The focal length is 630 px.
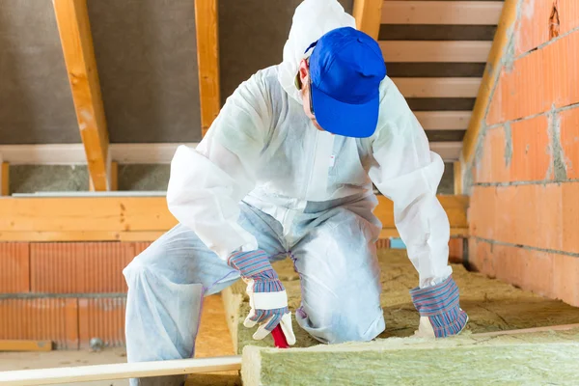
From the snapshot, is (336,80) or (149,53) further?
(149,53)

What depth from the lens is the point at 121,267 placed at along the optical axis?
3617 millimetres

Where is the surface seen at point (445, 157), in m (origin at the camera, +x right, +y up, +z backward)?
(0.93, 0.21, -3.78)

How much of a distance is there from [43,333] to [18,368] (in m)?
0.48

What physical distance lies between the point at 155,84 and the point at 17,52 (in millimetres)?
698

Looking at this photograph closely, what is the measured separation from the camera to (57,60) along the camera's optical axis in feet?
10.6

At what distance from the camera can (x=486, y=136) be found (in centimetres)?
338

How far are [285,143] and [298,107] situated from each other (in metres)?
0.12

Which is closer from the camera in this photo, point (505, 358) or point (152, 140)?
point (505, 358)

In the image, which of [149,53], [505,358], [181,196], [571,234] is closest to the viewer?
[505,358]

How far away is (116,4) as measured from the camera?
3049mm

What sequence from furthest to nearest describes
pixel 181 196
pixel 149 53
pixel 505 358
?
pixel 149 53
pixel 181 196
pixel 505 358

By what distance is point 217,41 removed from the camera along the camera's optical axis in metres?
3.01

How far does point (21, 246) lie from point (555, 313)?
2751 mm

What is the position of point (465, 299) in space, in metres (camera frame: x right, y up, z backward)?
(0.74, -0.45, -2.66)

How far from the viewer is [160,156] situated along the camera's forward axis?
3.78 metres

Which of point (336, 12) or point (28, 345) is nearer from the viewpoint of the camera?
point (336, 12)

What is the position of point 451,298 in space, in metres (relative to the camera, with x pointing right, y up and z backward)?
(0.48, -0.32, -1.89)

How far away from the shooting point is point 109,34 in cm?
317

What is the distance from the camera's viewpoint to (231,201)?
5.96 feet

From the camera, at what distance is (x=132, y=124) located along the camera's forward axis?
3574 mm

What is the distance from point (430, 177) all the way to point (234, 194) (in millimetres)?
592

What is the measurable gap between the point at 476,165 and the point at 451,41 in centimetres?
73
